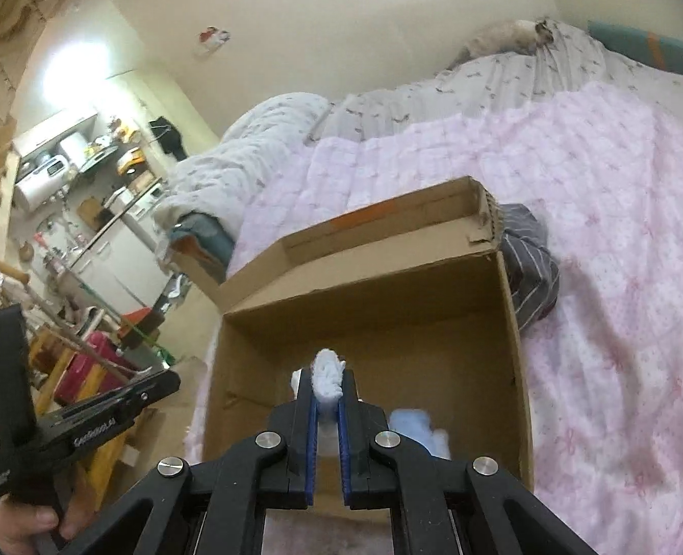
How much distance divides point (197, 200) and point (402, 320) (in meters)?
0.50

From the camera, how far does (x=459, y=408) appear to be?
25.5 cm

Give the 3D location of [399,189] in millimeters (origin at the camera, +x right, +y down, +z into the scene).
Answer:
(119, -182, 623)

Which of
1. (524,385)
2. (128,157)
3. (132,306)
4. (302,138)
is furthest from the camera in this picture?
(128,157)

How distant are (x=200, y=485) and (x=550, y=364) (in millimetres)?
310

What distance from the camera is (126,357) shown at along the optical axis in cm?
154.5

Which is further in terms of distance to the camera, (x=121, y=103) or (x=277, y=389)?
(x=121, y=103)

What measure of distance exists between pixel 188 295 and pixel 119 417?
230.1 centimetres

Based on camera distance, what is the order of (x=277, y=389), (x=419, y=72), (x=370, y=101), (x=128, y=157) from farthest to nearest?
(x=128, y=157)
(x=419, y=72)
(x=370, y=101)
(x=277, y=389)

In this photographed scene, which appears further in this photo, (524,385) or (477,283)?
(477,283)

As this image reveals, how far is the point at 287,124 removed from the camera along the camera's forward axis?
39.66 inches

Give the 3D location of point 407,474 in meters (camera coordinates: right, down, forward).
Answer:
(0.016, 0.045, 0.061)

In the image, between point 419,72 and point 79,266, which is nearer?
point 419,72

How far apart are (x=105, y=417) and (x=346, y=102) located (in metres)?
1.21

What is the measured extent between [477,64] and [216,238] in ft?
4.04

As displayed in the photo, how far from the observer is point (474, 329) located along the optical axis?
0.29 meters

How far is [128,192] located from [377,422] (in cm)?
311.1

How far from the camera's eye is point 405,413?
238mm

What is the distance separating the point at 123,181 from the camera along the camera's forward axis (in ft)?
8.28

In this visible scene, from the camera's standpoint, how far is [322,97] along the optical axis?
120.1 cm

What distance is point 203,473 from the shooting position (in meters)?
0.06

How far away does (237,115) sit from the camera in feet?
5.14

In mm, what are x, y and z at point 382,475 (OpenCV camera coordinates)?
(11, 48, 65)
